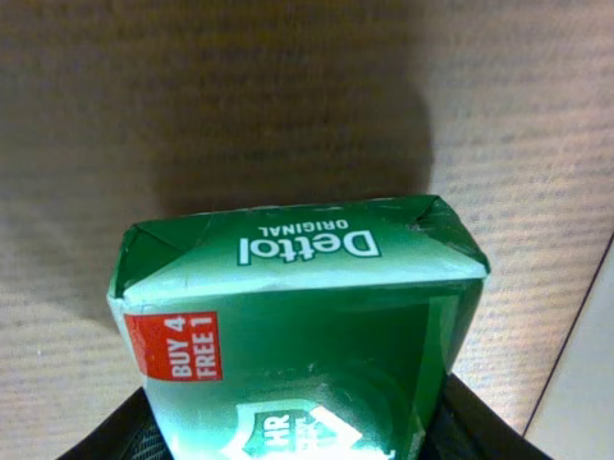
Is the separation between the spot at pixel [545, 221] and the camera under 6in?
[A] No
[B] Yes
[B]
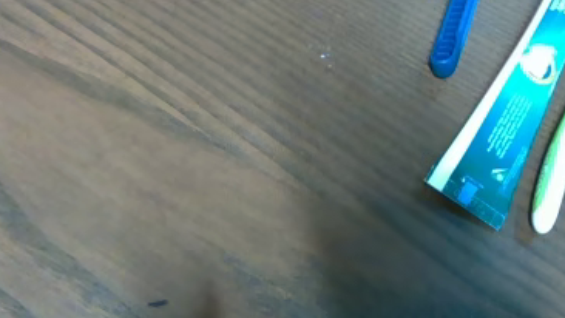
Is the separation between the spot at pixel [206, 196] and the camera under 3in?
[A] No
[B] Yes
[A]
